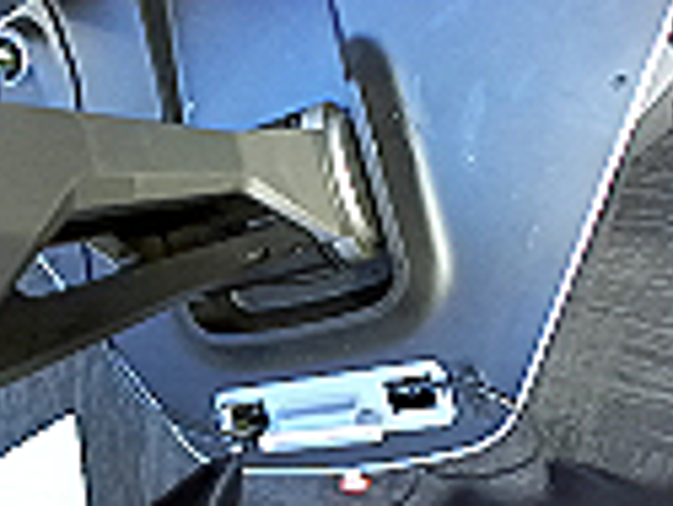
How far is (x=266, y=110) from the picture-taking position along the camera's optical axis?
1.472 ft

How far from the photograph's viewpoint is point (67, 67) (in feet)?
1.614

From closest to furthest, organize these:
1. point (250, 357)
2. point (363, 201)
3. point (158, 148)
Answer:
point (158, 148) < point (363, 201) < point (250, 357)

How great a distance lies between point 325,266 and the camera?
1.223ft

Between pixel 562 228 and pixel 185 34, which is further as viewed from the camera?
pixel 185 34

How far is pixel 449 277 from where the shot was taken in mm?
385

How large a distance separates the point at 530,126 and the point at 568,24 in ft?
0.248

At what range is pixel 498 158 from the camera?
0.369 m

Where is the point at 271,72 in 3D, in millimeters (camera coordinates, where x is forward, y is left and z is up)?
(448, 62, 173)

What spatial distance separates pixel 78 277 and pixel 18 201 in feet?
1.415

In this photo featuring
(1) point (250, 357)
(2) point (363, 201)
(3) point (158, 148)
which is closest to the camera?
(3) point (158, 148)

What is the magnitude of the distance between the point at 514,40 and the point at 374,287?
0.735 ft

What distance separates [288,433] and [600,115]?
346mm

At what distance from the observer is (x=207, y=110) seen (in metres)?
0.471

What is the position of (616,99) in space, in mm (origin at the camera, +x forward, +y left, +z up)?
(342, -198, 109)

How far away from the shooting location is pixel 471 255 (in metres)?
0.379

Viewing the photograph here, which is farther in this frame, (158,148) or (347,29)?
(347,29)

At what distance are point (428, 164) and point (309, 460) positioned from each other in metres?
0.279

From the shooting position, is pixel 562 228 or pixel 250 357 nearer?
pixel 562 228

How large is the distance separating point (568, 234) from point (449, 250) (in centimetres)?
8.6

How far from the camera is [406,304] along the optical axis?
39.7 centimetres

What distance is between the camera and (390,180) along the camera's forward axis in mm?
395

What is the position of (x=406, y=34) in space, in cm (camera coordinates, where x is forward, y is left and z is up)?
(38.5, -5.6, 17.7)
